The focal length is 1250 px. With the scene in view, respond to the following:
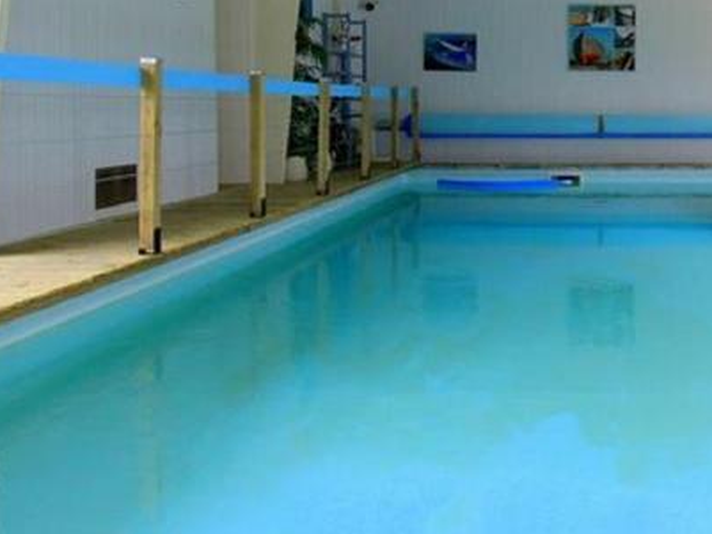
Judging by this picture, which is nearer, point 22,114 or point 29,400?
point 29,400

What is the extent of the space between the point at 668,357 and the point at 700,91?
10.5 m

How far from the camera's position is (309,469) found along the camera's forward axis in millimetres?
3164

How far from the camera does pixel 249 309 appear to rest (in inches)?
225

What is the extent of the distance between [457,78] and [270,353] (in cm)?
1041

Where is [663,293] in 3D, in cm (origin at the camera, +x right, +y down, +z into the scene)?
(150, 13, 598)

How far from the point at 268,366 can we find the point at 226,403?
57 cm

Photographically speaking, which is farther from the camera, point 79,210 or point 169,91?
point 169,91

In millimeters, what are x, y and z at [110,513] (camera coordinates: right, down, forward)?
(-525, 538, 2856)

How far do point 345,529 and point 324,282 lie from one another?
3905 mm

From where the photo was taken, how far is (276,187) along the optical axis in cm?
1038

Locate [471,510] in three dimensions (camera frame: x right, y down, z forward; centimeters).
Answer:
(26, 54, 277)

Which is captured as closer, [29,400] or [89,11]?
[29,400]

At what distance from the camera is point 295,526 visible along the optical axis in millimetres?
2728

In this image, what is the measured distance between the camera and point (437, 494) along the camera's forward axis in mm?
2896

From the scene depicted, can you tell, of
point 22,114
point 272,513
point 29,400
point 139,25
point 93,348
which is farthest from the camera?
point 139,25

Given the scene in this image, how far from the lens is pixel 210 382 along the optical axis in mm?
4238

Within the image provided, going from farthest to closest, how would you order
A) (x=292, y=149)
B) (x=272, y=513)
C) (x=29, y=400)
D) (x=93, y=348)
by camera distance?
1. (x=292, y=149)
2. (x=93, y=348)
3. (x=29, y=400)
4. (x=272, y=513)

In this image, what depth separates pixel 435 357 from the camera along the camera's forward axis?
4.51 m

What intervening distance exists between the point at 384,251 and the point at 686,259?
190cm

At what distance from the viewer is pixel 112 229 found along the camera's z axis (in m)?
7.06

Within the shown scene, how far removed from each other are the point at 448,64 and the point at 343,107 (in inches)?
70.3

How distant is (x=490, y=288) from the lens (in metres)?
6.21
